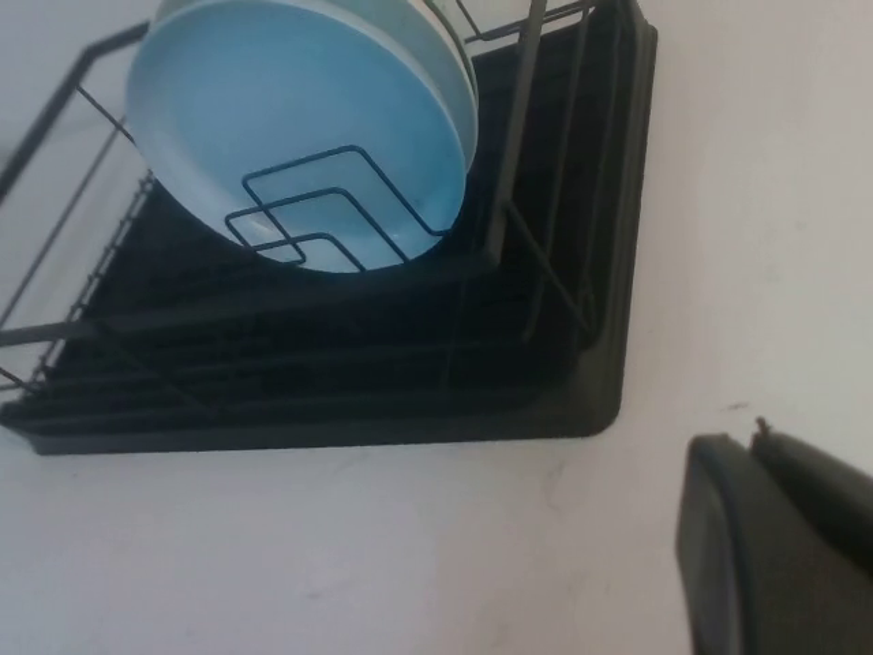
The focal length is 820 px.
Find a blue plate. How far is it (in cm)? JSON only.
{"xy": [243, 88], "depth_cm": 43.7}
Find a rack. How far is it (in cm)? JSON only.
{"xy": [523, 296], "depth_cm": 40.5}
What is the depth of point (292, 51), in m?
0.411
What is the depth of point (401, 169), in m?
0.448
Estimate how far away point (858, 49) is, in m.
0.444
